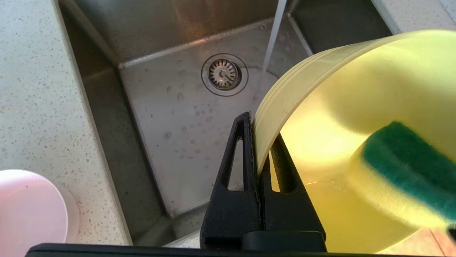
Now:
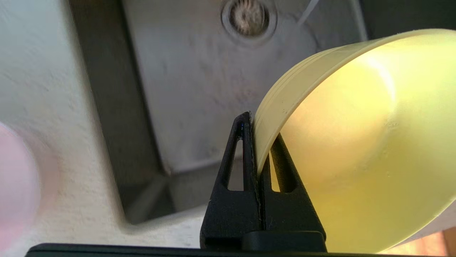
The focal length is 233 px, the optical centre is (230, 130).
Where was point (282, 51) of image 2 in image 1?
[257, 96]
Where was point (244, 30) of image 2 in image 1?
[222, 84]
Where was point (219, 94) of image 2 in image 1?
[208, 139]
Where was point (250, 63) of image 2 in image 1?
[232, 109]
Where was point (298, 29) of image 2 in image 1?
[266, 77]
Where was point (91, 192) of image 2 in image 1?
[106, 227]
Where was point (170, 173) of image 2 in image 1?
[173, 216]
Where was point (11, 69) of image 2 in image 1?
[44, 139]
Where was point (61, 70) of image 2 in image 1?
[80, 134]
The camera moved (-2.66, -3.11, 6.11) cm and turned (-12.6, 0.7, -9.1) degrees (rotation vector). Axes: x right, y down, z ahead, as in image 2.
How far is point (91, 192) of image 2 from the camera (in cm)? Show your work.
Same point in image 1: (106, 227)
Lens distortion: small
Corrected for the turn = (106, 227) rotated by (12.6, -0.7, 9.1) degrees = (100, 152)
Shift in y = 152 - 192 = -40 px
Pixels from centre = 152 - 130 = 22 px
Depth = (focal length × move down - pixels from centre × move ahead) / shift = (233 × (-3.11) - 22 × 6.11) / (-40) = (-724.63 - 134.42) / (-40) = -859.05 / (-40) = 21.5 cm
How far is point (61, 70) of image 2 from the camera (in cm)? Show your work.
Same point in image 1: (80, 134)
Lens distortion: small
Corrected for the turn = (80, 134) rotated by (12.6, -0.7, 9.1) degrees = (76, 57)
Shift in x = 76 - 61 = 15 px
Pixels from centre = 76 - 230 = -154 px
Depth = (focal length × move right - pixels from centre × move ahead) / shift = (233 × (-2.66) - (-154) × 6.11) / 15 = (-619.78 - (-940.94)) / 15 = 321.16 / 15 = 21.4 cm
